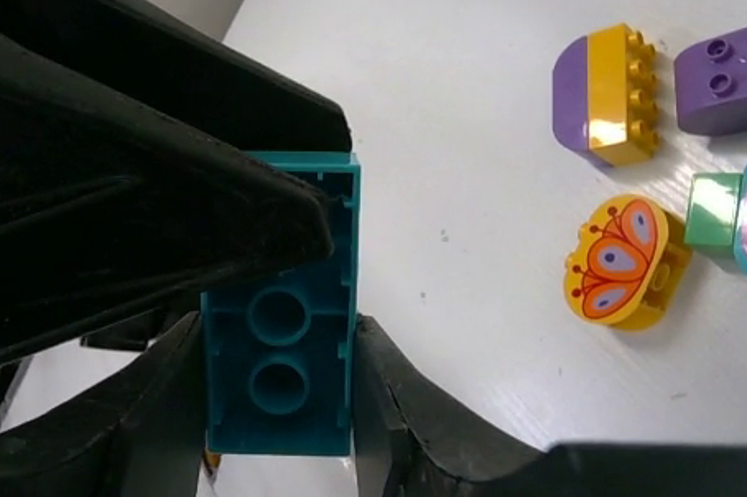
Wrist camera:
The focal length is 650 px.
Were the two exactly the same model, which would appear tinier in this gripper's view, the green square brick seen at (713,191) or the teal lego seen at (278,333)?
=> The green square brick
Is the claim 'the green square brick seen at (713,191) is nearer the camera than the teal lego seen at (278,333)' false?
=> Yes
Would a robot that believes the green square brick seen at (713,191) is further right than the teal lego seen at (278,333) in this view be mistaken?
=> No
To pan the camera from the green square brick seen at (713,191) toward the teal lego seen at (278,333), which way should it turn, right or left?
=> Left
